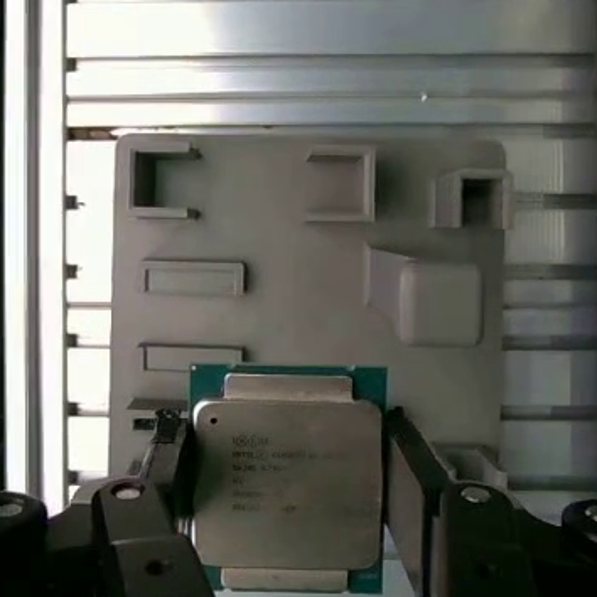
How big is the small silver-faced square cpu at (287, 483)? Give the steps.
Physical span ≈ 4.2 cm
Endpoints: (287, 375), (287, 569)
Span in pixels = 569 − 375 = 194 px
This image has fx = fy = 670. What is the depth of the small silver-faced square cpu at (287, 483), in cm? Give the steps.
Distance = focal length × physical span ÷ span in pixels = 670 × 4.2 ÷ 194 = 14.5 cm
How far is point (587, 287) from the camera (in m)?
0.371
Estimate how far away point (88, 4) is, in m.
0.386
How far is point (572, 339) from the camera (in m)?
0.372
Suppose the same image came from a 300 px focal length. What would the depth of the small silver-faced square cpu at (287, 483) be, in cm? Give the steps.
Distance = focal length × physical span ÷ span in pixels = 300 × 4.2 ÷ 194 = 6.5 cm
